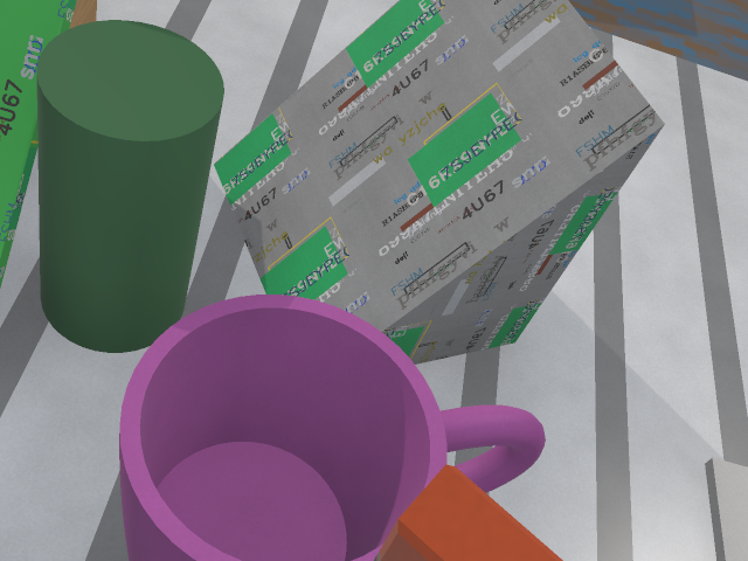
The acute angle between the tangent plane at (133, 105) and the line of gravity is 90°.
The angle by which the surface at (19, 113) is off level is 47°.
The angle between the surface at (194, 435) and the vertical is 6°.
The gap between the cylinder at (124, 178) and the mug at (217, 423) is 3.2 cm.
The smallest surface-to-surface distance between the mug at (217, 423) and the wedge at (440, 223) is 2.3 cm.
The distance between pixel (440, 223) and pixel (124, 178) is 9.5 cm.
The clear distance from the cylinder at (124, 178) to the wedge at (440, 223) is 2.5 cm.
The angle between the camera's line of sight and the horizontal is 48°.
